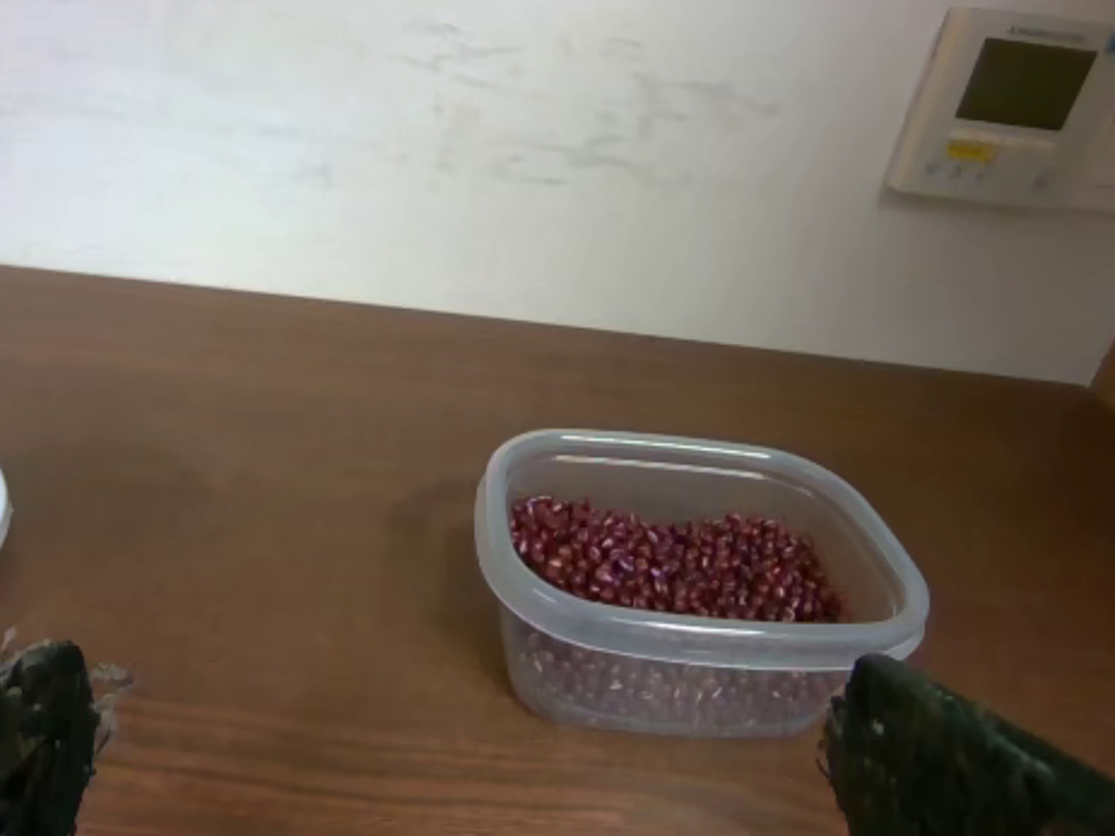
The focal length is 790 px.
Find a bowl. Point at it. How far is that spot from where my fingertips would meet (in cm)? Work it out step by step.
Where the fingertips would meet: at (471, 688), depth ≈ 9.5 cm
Bowl: at (627, 668), depth ≈ 26.7 cm
Forward = object depth − fingertip depth = 26.7 − 9.5 = 17.2 cm
Right of the fingertips ≈ 5.3 cm
Down from the fingertips ≈ 5.6 cm
Distance = √(forward² + right² + down²) = √(17.2² + 5.3² + 5.6²) = 18.8 cm
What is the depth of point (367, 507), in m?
0.400
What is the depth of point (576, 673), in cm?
27.4
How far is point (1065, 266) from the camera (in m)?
0.618
